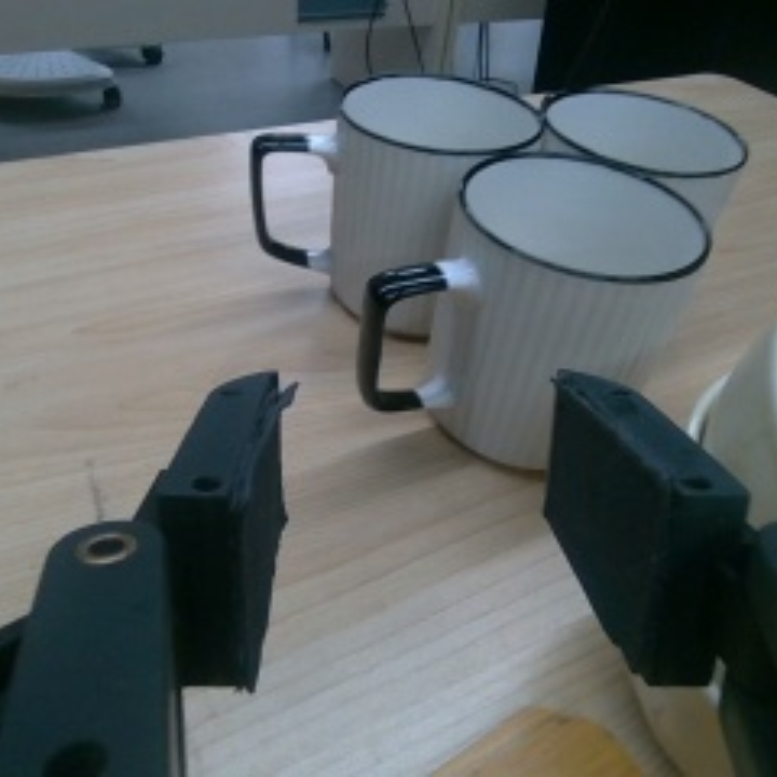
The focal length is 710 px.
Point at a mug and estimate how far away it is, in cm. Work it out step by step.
Location: (425, 124)
Opposite edges: (288, 261), (449, 79)
Span in pixels = sqrt((449 - 288)**2 + (261 - 79)**2) = 243 px
True span ~ 11.4 cm
Distance = focal length * true span / span in pixels = 710 * 11.4 / 243 = 33.3 cm
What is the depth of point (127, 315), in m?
0.332
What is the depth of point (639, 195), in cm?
26.5
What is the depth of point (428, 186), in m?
0.276
